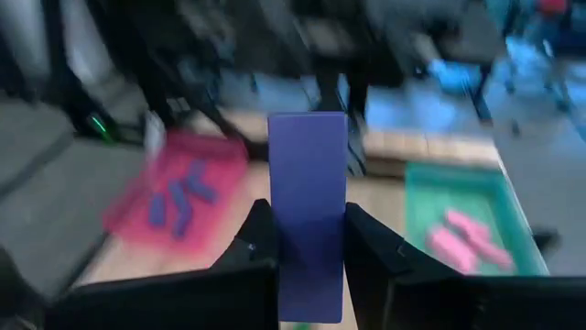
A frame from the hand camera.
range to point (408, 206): 59.0 cm
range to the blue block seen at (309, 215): 9.4 cm
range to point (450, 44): 82.0 cm
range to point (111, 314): 3.6 cm
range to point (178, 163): 68.9 cm
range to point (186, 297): 3.5 cm
